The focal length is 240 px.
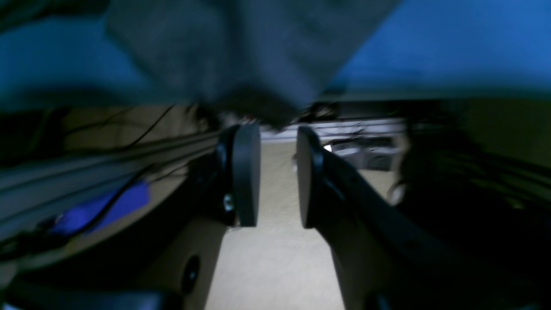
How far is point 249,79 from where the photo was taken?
16.5 centimetres

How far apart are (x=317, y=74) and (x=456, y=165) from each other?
25.16 inches

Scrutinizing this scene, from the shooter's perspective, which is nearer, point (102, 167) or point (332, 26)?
point (332, 26)

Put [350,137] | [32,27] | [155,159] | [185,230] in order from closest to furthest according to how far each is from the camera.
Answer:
[185,230], [32,27], [155,159], [350,137]

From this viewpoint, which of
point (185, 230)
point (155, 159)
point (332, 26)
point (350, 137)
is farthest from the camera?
point (350, 137)

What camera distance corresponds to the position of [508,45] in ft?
0.477

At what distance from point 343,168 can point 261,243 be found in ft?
3.252

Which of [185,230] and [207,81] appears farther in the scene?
[207,81]

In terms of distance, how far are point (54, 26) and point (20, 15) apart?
3.3cm

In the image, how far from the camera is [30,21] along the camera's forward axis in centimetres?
19.7

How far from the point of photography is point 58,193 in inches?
11.31

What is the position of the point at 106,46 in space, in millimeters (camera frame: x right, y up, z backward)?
(-138, 89, -191)

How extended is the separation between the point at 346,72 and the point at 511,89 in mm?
109

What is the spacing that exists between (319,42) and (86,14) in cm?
18.8

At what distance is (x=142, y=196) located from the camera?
1.409 feet

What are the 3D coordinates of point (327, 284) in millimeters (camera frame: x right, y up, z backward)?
(219, -546, -992)

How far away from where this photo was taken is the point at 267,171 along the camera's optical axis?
3.091 feet

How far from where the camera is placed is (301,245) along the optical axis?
975mm

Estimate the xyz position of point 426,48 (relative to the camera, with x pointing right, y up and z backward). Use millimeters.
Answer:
(98, 69, -152)

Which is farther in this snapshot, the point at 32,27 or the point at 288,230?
the point at 288,230

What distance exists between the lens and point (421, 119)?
778mm

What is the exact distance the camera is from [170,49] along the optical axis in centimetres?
17.2

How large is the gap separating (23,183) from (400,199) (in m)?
0.937
